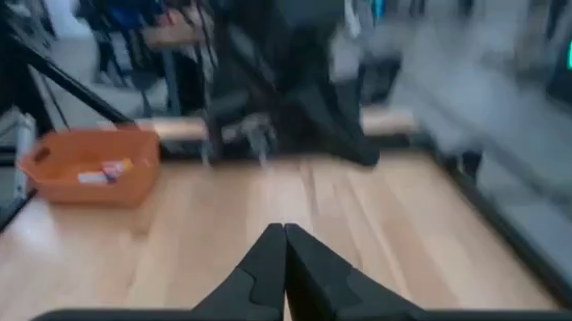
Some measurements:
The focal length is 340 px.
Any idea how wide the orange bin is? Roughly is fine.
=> 22 centimeters
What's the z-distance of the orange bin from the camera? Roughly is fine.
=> 65 centimeters
